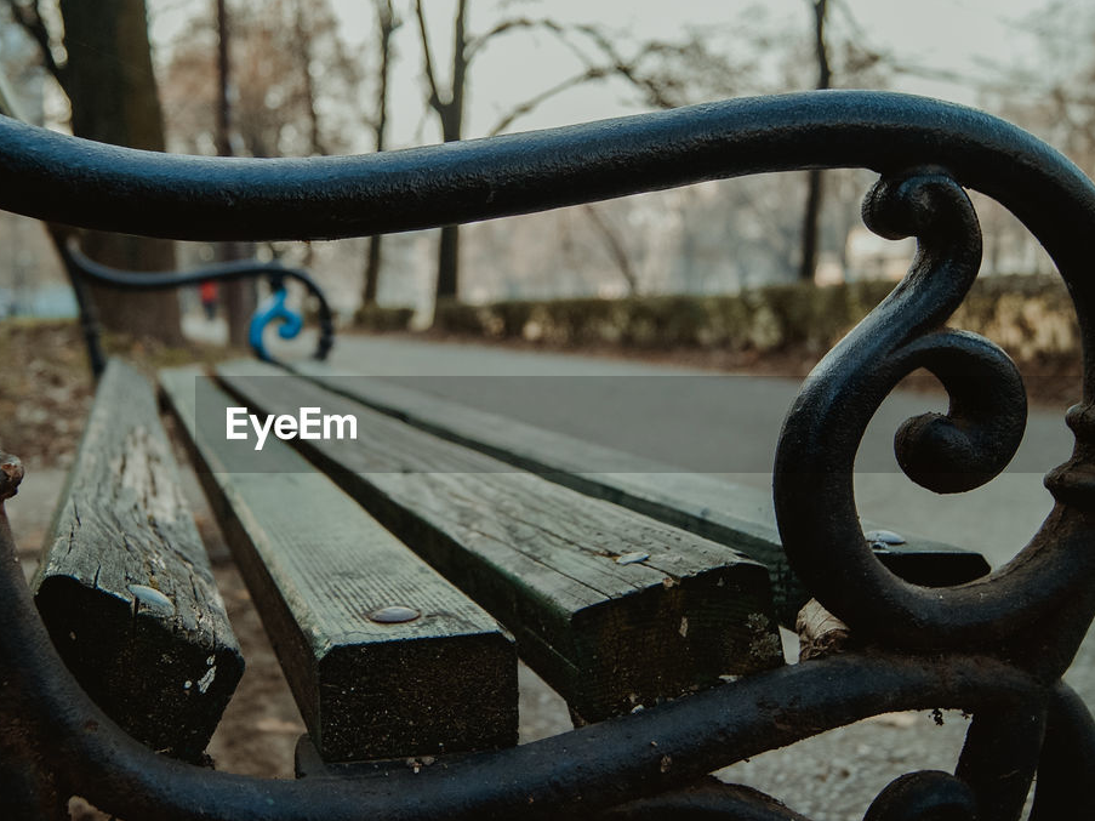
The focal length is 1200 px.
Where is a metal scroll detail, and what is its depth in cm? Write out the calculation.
Pixel: (942, 457)
Opposite edges: (877, 187), (988, 648)
Apparent size = sqrt((988 - 877)^2 + (648 - 187)^2) = 474 px
Actual size ≈ 20.8 cm
Depth = focal length * actual size / apparent size = 1200 * 20.8 / 474 = 52.7 cm
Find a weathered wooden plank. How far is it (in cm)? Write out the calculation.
Pixel: (643, 491)
Opposite edges: (295, 366), (984, 571)
Apparent size = sqrt((984 - 295)^2 + (571 - 366)^2) = 719 px
Actual size ≈ 46.6 cm
Depth = focal length * actual size / apparent size = 1200 * 46.6 / 719 = 77.8 cm
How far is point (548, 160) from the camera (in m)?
0.495
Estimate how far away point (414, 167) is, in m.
0.488
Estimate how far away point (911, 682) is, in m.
0.546
